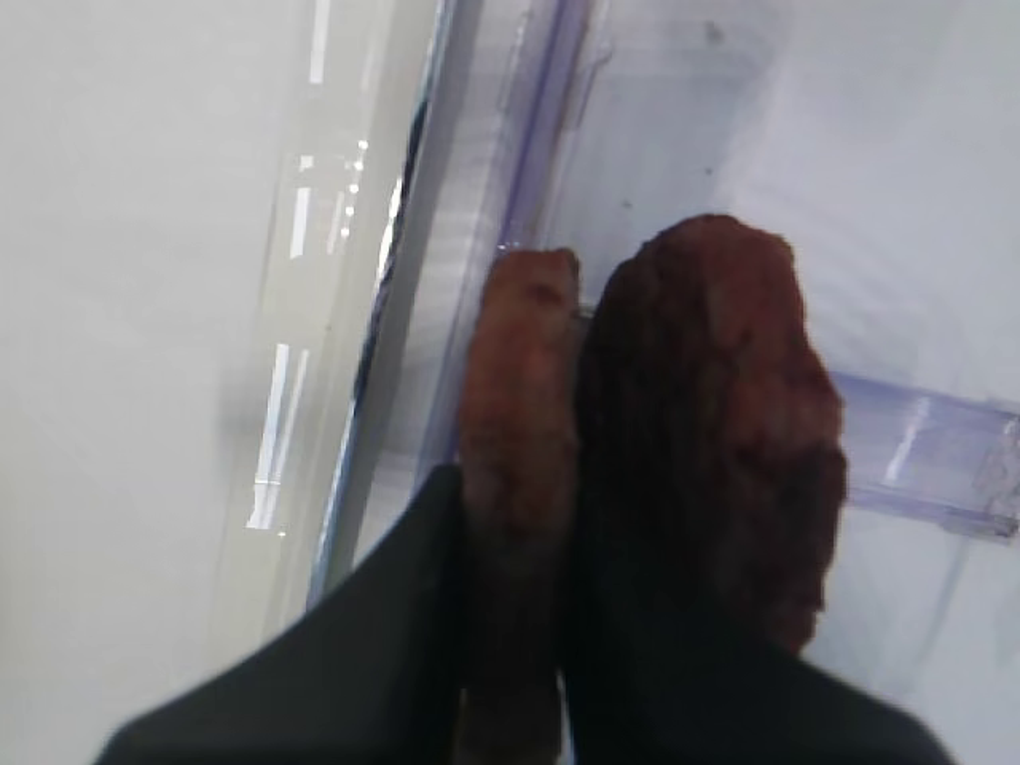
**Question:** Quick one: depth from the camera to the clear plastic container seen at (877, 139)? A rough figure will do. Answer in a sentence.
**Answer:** Along the camera's viewing axis, the clear plastic container seen at (877, 139) is 18 centimetres out.

